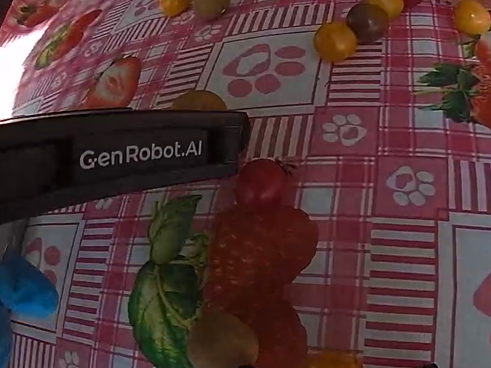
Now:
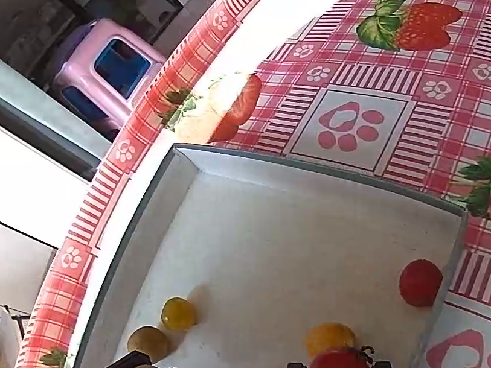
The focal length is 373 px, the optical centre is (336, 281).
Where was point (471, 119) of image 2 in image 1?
[69, 90]
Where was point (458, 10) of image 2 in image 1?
[100, 10]
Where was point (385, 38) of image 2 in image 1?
[47, 58]
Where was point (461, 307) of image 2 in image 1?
[34, 225]
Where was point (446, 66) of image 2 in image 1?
[70, 59]
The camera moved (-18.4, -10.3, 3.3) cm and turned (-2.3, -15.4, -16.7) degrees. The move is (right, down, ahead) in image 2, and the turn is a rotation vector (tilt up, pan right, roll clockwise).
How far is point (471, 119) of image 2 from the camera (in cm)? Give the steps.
Same point in image 1: (69, 90)
Lens distortion: too large to triangulate
Depth by eye ≈ 21.1 cm
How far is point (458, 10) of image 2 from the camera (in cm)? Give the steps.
Same point in image 1: (100, 10)
Lens distortion: too large to triangulate
Depth by eye ≈ 24.3 cm
